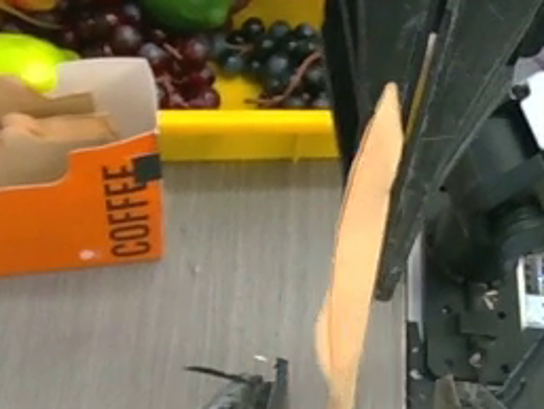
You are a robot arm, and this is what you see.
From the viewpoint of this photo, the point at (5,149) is 474mm away.
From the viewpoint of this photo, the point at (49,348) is 524mm away.
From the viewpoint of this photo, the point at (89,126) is 476mm away.
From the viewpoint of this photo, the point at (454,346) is 548mm away.
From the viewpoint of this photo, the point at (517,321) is 564mm away.
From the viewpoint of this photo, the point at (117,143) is 475mm away.
